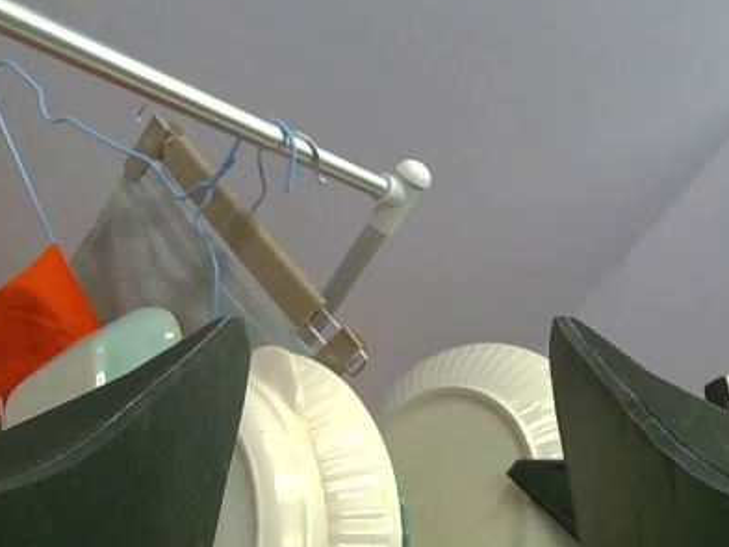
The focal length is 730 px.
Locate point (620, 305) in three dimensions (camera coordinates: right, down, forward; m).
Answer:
(0.380, 0.047, 1.050)

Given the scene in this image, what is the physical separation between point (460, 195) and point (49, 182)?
45.5cm

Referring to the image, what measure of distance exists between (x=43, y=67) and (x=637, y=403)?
0.663 metres

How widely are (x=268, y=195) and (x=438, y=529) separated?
44.5cm

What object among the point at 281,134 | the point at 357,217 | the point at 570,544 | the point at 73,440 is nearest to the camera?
the point at 73,440

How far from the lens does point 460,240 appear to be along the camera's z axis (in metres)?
0.938

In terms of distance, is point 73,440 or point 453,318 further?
point 453,318

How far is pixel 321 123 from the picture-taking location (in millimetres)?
765

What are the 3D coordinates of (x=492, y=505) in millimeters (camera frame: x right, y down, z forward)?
(78, 141, 441)

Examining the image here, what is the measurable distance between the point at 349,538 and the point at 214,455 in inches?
7.82

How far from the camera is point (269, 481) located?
30.7 centimetres

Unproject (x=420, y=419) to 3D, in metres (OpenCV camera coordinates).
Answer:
(0.038, 0.099, 0.495)

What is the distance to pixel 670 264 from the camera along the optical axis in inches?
39.84

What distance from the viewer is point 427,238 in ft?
3.001

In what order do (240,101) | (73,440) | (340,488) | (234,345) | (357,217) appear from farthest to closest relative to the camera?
(357,217), (240,101), (340,488), (234,345), (73,440)

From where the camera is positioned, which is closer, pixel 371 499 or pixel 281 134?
pixel 371 499

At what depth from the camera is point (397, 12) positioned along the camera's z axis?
0.720 meters

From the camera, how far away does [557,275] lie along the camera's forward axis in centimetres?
104.5

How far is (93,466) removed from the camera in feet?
0.288

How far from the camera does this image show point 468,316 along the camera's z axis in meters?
1.029

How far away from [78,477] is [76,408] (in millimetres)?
20

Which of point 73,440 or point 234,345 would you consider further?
point 234,345

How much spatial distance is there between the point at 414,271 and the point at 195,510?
0.824 metres
